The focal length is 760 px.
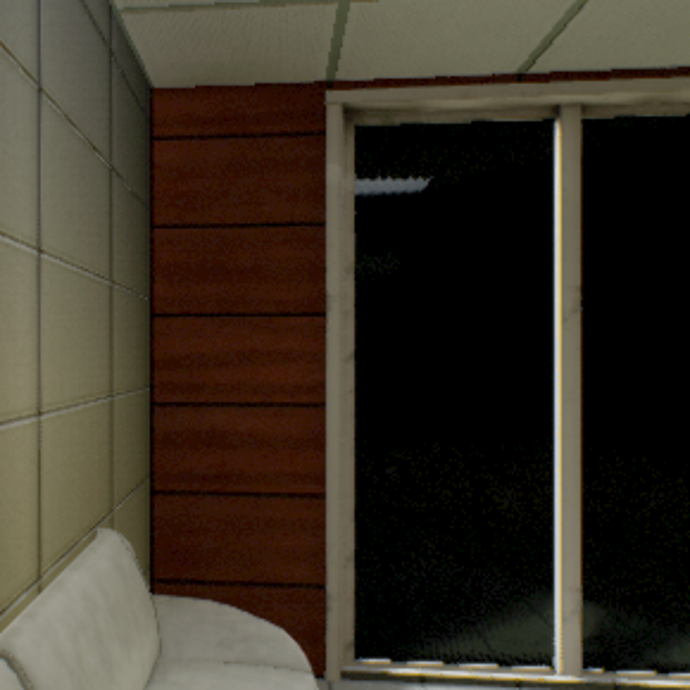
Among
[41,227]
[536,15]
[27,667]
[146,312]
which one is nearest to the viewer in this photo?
[27,667]

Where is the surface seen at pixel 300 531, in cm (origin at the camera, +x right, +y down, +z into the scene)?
(-27, 104, 425)

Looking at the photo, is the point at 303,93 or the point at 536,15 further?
the point at 303,93

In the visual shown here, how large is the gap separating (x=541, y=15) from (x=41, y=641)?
129 inches

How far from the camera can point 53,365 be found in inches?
91.6

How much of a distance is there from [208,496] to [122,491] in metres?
0.86

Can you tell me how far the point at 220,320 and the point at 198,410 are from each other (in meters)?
0.52

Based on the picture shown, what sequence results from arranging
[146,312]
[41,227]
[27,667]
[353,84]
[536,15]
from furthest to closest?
[353,84]
[146,312]
[536,15]
[41,227]
[27,667]

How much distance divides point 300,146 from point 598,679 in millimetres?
3301

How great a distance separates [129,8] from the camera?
3.22 meters

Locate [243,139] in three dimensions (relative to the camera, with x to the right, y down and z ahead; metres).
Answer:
(-0.59, -1.15, 4.25)

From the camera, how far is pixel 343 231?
445cm

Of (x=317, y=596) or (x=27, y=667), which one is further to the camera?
(x=317, y=596)

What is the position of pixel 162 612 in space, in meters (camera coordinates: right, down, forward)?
(-0.82, 1.19, 3.28)

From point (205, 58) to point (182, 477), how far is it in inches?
88.3

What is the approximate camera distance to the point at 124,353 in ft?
11.4

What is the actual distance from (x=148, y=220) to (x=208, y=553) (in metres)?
1.90

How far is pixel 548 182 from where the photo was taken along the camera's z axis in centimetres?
458

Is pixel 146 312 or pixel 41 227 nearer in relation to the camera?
pixel 41 227

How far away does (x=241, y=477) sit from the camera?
166 inches

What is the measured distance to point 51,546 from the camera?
2295 mm

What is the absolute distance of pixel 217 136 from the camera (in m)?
4.23

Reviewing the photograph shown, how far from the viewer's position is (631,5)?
11.9 ft
